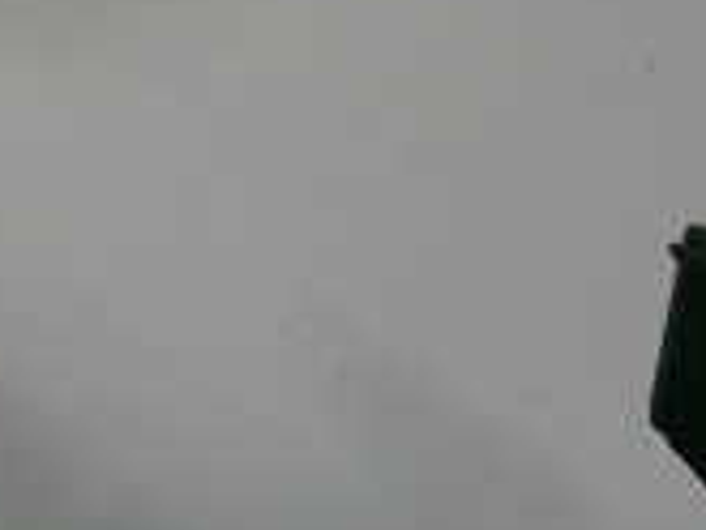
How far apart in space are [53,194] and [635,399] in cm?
11.8

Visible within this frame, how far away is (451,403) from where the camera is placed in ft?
0.564

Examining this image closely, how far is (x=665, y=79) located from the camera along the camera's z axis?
262mm

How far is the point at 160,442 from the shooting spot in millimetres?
150

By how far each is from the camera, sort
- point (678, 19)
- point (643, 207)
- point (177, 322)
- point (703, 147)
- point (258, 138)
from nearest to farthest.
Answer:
point (177, 322) < point (258, 138) < point (643, 207) < point (703, 147) < point (678, 19)

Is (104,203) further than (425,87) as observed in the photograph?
No

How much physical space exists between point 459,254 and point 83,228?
7.7 centimetres

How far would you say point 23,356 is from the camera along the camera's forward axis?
0.152 meters

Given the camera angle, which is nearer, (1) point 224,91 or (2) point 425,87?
(1) point 224,91

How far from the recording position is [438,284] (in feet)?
0.624

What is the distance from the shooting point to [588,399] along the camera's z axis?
0.182m

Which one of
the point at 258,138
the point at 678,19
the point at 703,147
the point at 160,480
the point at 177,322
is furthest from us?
the point at 678,19

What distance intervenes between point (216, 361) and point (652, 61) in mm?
164

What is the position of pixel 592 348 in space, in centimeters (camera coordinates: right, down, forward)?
(4.6, 1.6, 19.1)

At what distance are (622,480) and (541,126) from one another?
94mm

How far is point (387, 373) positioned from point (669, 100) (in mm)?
129

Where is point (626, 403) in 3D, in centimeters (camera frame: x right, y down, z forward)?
(5.1, 2.6, 18.4)

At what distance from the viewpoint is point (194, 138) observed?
19.8 cm

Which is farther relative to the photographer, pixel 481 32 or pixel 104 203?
pixel 481 32

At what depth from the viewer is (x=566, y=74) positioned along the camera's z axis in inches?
9.90

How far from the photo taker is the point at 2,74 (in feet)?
0.639

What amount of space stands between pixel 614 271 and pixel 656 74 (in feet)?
0.265

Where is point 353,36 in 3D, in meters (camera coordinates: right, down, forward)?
(-0.001, -0.058, 0.238)
